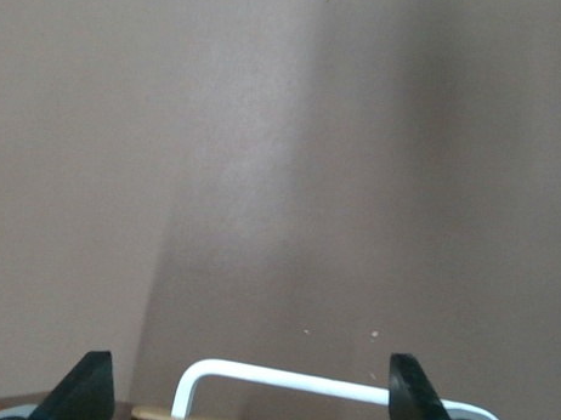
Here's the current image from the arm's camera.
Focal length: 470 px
1. Does the direction the gripper faces take it within 2 in of the handle?
No.
